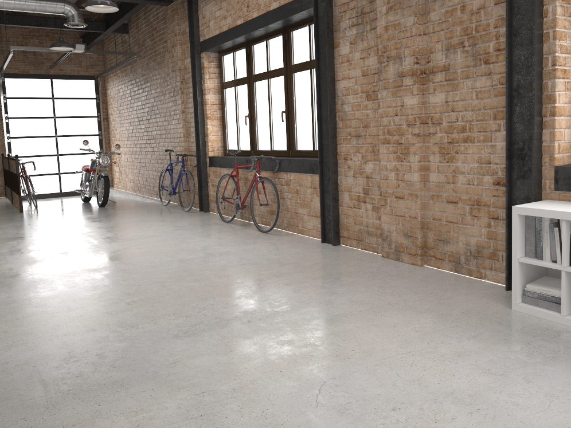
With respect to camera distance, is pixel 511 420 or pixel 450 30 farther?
pixel 450 30

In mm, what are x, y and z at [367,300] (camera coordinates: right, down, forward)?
(586, 615, 3663)

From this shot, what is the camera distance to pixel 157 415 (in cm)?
226

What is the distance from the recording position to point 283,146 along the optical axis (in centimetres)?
672

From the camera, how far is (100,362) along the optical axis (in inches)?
111

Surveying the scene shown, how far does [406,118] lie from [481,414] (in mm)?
2792

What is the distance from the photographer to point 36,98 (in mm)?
12392

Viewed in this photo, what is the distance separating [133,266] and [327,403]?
3.11 metres

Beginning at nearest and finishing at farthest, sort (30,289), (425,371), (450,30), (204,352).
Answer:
(425,371)
(204,352)
(450,30)
(30,289)

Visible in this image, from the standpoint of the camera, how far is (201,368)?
2704 millimetres

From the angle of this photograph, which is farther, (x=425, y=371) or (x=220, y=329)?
(x=220, y=329)

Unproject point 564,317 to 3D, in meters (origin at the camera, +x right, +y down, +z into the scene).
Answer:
(1.66, 0.61, 3.07)

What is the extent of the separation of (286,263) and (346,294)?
1073mm

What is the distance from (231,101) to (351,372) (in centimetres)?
595

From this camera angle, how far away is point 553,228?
3.12 metres

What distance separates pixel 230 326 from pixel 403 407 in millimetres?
1332

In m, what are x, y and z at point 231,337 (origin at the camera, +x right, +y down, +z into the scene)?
(-0.33, 0.74, 3.10)

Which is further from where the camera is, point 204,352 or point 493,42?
point 493,42

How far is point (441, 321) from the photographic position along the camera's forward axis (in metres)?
3.21

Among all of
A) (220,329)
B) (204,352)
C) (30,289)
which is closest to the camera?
(204,352)

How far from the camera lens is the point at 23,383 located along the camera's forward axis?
2.61m

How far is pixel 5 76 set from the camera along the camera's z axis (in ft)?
39.3

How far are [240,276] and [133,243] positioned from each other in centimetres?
217
